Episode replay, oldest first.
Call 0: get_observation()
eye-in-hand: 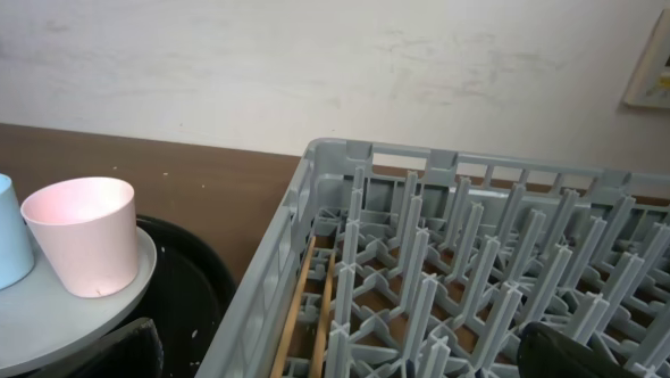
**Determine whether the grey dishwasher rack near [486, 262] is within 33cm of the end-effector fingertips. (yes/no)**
Yes

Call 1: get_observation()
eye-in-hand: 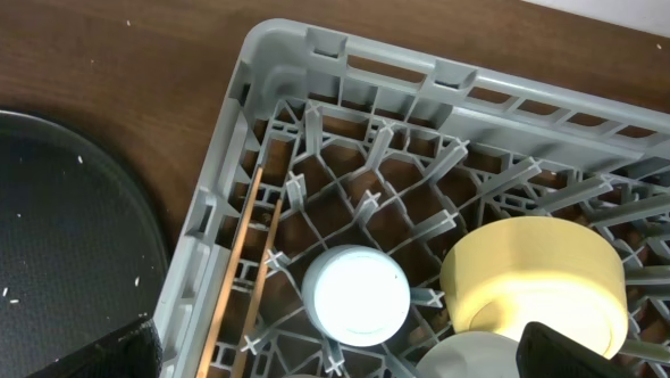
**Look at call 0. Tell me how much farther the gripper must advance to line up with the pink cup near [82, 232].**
16.3cm

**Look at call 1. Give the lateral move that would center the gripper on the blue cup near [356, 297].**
Right 1.2cm

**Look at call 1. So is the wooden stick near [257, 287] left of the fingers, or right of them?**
Left

